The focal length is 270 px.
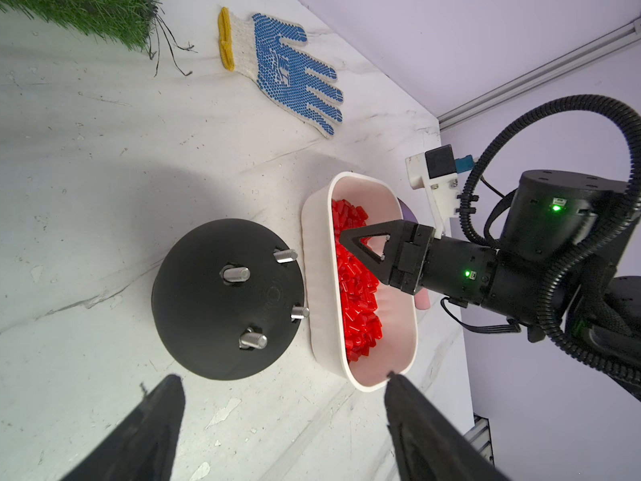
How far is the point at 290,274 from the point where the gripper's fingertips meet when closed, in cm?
10.5

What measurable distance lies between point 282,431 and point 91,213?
0.928ft

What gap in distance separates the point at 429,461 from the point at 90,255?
0.823 ft

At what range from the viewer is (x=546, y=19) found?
548 millimetres

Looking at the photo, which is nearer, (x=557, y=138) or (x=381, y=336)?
(x=381, y=336)

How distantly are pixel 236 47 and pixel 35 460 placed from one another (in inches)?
15.88

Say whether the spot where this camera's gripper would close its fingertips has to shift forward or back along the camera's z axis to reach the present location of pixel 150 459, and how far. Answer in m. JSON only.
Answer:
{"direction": "back", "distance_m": 0.025}

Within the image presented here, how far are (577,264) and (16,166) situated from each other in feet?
1.406

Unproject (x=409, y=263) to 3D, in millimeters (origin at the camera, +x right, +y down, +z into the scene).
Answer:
(85, 21, 276)

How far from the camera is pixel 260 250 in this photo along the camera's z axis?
0.594 ft

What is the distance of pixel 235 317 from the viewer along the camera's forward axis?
0.164 metres

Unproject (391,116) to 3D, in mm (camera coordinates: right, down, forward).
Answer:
(145, -245, 591)

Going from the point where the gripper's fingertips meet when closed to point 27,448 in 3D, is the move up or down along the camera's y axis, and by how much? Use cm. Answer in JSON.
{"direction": "down", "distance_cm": 8.2}

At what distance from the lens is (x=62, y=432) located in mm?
174

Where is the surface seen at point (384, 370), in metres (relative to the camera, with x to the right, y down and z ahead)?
(0.081, 0.158, 0.367)

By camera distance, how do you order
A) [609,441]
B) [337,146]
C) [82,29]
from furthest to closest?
[609,441] → [337,146] → [82,29]

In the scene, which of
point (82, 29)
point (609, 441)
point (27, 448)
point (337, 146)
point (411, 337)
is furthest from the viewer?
point (609, 441)

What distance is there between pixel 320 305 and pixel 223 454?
0.549 ft

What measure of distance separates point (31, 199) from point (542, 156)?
0.874m

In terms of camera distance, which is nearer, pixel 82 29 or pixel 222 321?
pixel 222 321

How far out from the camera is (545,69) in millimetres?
655

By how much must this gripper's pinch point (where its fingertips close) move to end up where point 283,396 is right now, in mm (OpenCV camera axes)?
(-32, 118, 214)

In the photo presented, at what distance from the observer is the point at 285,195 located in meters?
0.353

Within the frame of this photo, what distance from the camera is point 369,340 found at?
0.416 m

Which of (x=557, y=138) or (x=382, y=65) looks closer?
(x=382, y=65)

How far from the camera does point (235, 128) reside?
313 millimetres

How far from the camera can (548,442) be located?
629 mm
